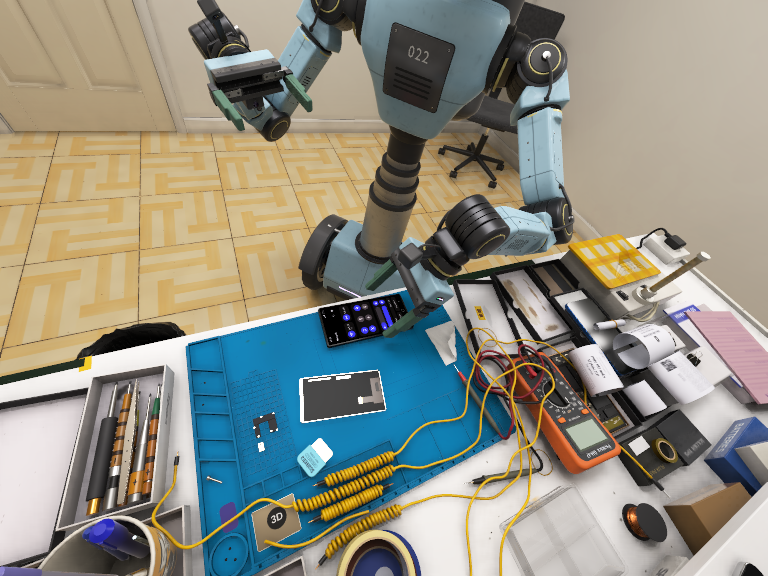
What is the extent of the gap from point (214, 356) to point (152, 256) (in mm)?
1270

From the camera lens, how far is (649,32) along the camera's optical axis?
1.668 m

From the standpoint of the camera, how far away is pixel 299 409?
445 mm

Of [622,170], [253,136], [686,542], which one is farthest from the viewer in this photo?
[253,136]

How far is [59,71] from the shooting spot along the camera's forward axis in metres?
1.579

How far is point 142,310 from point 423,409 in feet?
4.298

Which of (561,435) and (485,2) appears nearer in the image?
(561,435)

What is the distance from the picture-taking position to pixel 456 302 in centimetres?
63.0

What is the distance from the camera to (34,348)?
3.572 ft

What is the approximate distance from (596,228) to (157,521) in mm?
2581

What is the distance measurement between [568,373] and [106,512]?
69.9 cm

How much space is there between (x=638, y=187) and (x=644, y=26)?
861 millimetres

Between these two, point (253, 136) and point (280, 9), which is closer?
point (280, 9)

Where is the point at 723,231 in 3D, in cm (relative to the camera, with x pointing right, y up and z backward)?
(174.7, 29.1, -155.9)

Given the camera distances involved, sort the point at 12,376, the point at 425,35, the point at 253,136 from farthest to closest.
the point at 253,136, the point at 425,35, the point at 12,376

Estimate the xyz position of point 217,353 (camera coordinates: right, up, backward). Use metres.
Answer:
(-0.258, -0.101, -0.469)

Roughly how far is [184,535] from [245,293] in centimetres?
116.7

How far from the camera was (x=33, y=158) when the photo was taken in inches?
63.53

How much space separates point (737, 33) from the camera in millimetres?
1394

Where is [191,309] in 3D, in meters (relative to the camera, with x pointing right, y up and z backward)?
(-0.821, -0.092, -1.293)

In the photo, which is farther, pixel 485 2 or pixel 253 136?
pixel 253 136

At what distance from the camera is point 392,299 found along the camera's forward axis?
1.922ft

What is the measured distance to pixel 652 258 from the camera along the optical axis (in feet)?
2.871
